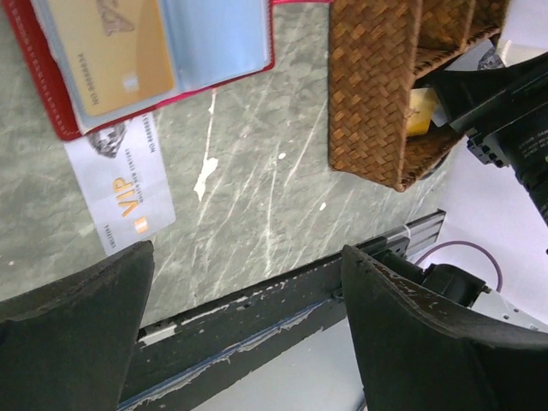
estimated depth of the surface at (x=379, y=270): 112 millimeters
nearer to lens (the surface at (x=176, y=162) / the surface at (x=120, y=102)): The surface at (x=120, y=102)
the surface at (x=279, y=56) distance from viewpoint: 283 millimeters
the surface at (x=502, y=304) depth: 475 millimeters
measured depth of the surface at (x=188, y=272): 300 millimeters
real distance the surface at (x=279, y=56) to the surface at (x=379, y=270): 218 millimeters
